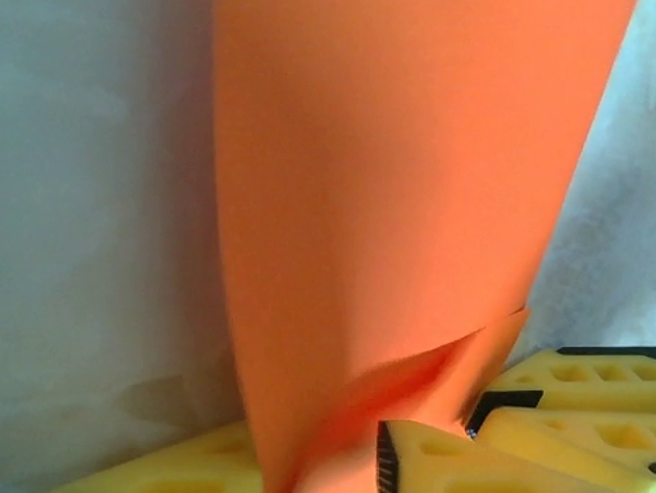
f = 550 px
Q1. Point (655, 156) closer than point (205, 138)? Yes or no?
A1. No.

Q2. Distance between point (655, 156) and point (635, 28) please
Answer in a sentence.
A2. Taking depth into account, point (655, 156) and point (635, 28) are 58 mm apart.

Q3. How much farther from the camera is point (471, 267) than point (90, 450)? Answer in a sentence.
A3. The depth of point (471, 267) exceeds that of point (90, 450) by 38 mm.

